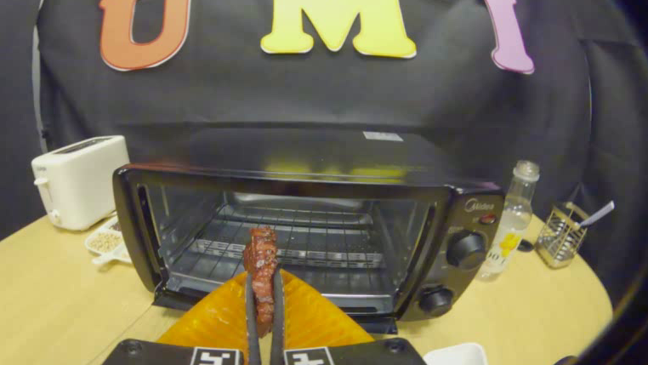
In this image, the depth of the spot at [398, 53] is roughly 21 in.
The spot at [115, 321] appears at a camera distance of 8 in.
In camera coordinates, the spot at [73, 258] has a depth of 11 in.
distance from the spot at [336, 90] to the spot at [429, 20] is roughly 12 in
